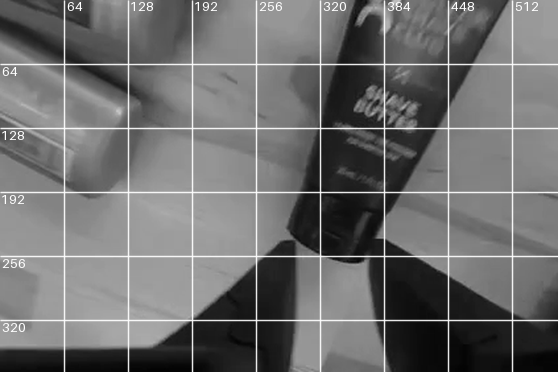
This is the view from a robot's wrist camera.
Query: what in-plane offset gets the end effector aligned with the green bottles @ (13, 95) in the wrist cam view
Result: left 10 centimeters; up 3 centimeters
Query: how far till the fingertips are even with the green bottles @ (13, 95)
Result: 4 centimeters
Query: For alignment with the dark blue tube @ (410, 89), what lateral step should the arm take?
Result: right 2 centimeters
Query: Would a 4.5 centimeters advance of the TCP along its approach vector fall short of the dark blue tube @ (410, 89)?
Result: no
